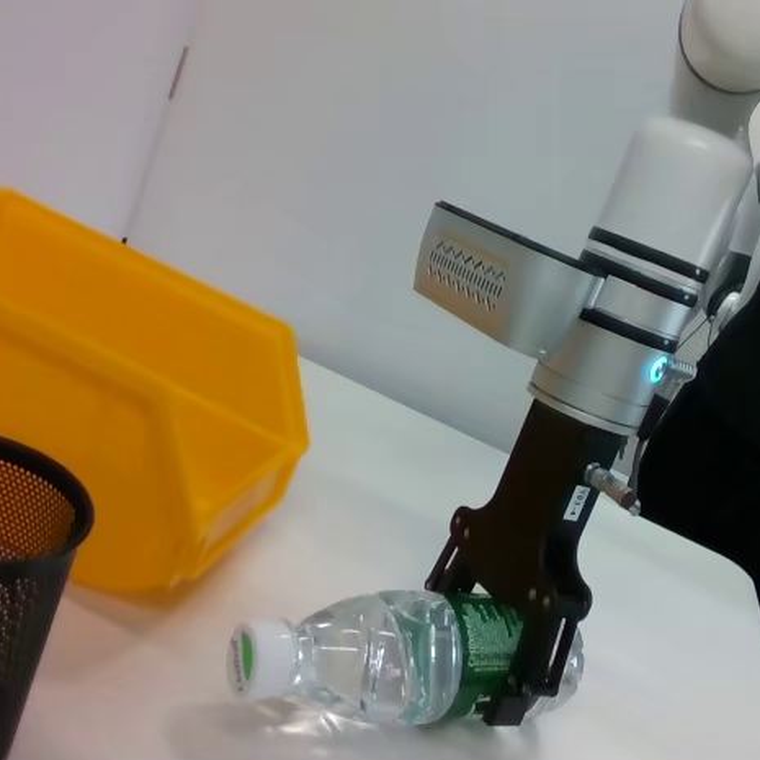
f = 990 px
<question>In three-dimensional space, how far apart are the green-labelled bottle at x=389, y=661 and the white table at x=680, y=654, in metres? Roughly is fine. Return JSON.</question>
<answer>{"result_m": 0.27}</answer>
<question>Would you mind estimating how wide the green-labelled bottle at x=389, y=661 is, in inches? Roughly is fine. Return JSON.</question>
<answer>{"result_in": 2}</answer>
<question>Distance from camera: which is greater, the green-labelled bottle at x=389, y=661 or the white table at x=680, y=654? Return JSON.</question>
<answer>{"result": "white table"}</answer>
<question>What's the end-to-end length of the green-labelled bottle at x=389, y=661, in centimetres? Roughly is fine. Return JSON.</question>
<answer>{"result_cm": 13}</answer>
